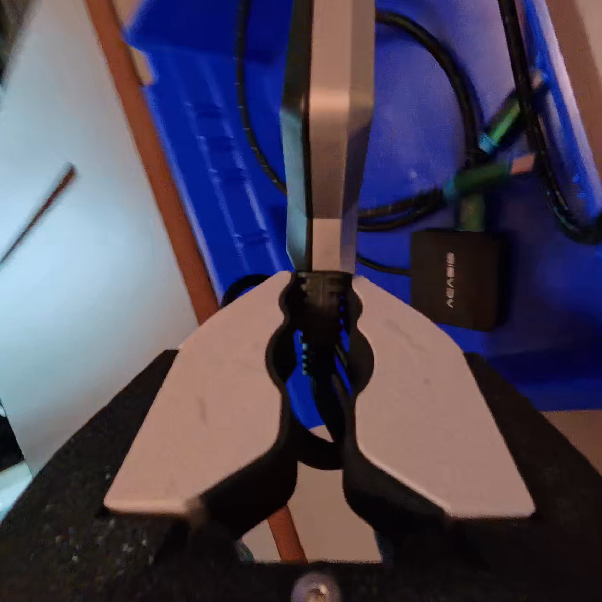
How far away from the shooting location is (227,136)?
296 millimetres

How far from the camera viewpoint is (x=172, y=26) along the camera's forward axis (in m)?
0.276

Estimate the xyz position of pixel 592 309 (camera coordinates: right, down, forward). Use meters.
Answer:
(0.164, 0.005, 0.224)

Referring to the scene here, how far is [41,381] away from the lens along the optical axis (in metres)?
0.940

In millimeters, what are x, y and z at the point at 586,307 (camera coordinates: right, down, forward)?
(162, 5, 226)

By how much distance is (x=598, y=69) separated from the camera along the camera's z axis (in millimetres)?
201

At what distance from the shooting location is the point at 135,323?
1.819ft

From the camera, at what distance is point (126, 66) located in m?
0.448

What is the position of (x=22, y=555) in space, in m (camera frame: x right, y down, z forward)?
(-0.038, 0.035, 0.057)

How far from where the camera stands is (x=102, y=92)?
0.459 metres

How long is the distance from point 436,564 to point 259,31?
0.333 meters

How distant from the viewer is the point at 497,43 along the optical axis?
0.737ft

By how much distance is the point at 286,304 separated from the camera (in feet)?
0.375
